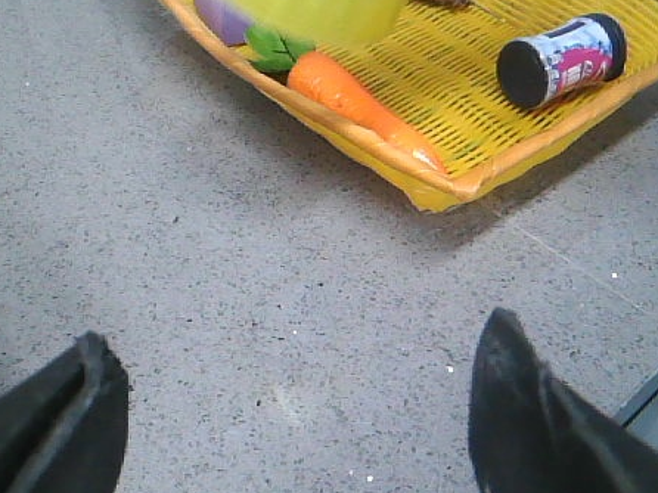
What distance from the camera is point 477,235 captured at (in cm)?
42.8

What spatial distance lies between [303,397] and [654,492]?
28.0cm

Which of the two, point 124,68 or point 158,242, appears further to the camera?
point 124,68

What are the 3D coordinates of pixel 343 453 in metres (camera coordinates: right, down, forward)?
(0.006, 0.093, 0.327)

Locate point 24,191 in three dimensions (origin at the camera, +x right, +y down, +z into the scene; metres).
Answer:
(-0.189, -0.034, 0.445)

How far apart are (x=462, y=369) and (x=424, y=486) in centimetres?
6.6

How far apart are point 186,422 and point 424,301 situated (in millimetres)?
139

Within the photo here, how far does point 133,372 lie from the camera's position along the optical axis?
35.3cm

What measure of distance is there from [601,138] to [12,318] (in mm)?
387

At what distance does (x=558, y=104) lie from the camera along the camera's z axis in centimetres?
50.5

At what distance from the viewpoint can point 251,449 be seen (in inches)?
12.90

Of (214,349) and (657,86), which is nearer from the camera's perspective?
(214,349)

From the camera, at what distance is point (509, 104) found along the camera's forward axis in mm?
511

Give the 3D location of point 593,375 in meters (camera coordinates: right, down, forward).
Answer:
(0.130, 0.063, 0.362)

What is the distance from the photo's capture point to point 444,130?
48.8 cm

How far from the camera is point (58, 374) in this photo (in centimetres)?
9.3

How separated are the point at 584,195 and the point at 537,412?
39.1 cm

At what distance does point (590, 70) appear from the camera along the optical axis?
491 millimetres

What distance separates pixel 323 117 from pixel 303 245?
75 mm

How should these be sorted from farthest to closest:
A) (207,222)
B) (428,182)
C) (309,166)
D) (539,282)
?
(309,166) → (207,222) → (539,282) → (428,182)

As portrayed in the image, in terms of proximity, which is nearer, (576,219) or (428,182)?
(428,182)

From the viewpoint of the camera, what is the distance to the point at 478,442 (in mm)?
109

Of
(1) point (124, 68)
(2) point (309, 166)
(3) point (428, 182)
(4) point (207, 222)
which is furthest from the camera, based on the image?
(1) point (124, 68)
